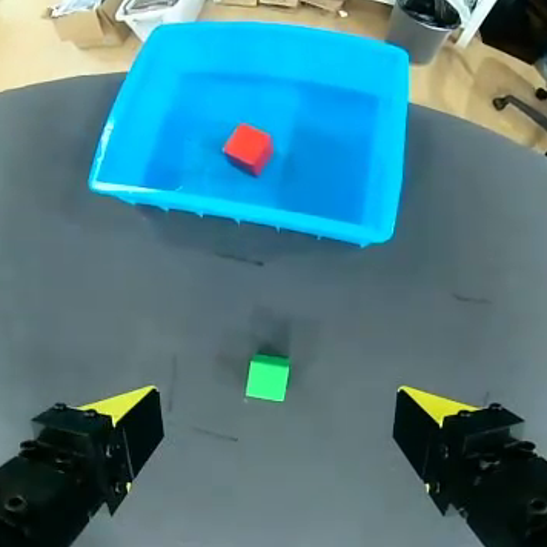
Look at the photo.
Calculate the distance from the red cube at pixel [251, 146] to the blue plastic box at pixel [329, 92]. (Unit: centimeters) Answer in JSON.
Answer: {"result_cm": 10.3}
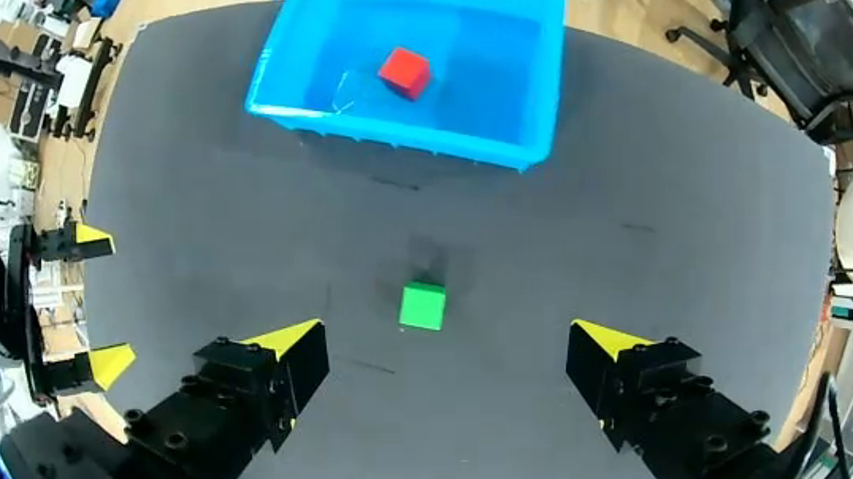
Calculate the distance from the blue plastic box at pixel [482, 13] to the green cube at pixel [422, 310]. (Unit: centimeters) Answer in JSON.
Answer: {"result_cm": 26.6}
